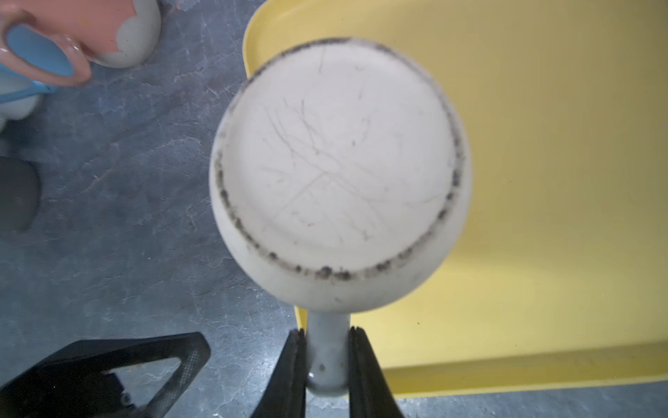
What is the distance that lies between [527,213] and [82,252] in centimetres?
38.7

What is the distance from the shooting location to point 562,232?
0.130 m

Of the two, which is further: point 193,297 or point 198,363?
point 193,297

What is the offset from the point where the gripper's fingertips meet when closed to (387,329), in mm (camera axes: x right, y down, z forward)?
(42, 25, 59)

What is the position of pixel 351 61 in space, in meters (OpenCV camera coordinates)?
(0.007, -0.040, 0.067)

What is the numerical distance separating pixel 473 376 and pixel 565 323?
0.057 meters

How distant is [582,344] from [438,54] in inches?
6.98

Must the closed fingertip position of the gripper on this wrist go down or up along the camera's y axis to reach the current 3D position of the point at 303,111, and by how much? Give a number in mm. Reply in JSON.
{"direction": "up", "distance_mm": 76}

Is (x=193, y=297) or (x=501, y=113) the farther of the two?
(x=193, y=297)

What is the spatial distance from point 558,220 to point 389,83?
5.37 inches

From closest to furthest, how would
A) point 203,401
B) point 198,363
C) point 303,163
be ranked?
point 303,163 < point 198,363 < point 203,401

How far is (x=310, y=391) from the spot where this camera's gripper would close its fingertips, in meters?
0.033

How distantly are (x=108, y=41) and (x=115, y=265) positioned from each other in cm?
18.7

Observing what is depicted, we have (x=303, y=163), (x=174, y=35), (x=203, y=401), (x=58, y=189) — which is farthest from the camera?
(x=58, y=189)

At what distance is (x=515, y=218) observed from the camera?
0.137m

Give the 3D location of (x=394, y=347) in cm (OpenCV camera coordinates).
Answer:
(4.4, 8.5, 15.2)

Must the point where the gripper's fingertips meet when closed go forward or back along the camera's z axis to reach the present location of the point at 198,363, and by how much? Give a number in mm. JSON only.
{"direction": "forward", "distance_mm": 32}

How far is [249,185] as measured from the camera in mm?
62

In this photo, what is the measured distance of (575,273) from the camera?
0.419ft

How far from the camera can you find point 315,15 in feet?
0.577

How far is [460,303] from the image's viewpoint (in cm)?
14.3

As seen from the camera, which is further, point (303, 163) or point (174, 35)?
point (174, 35)

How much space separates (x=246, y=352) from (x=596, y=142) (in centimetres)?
26.0

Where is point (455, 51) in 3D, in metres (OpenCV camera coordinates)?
(0.083, -0.094, 0.149)

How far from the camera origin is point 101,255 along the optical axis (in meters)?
0.234

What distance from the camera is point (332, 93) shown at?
66mm

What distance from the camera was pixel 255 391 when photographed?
0.594ft
